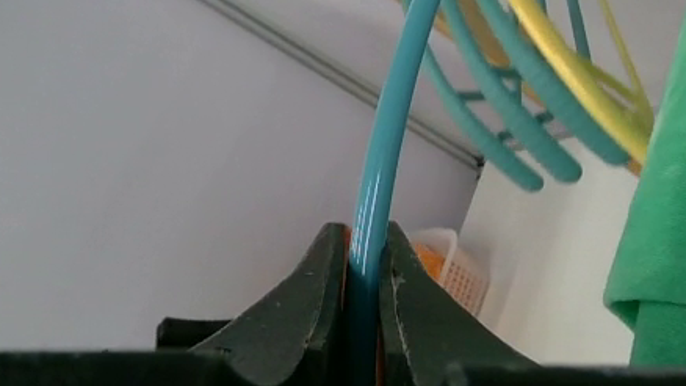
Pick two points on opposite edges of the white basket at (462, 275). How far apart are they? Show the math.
True size ≈ 14.2 cm
Opposite edges: (424, 231), (481, 300)
Size in pixels = √((481 − 424)² + (300 − 231)²) = 89 px
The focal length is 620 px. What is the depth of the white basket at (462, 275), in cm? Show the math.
Distance from the camera = focal length × true size ÷ size in pixels = 620 × 14.2 ÷ 89 = 98.9 cm
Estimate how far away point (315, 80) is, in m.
1.17
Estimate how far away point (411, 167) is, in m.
1.24
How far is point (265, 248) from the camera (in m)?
1.08
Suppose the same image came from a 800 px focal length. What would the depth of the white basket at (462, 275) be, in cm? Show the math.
Distance from the camera = focal length × true size ÷ size in pixels = 800 × 14.2 ÷ 89 = 127.6 cm
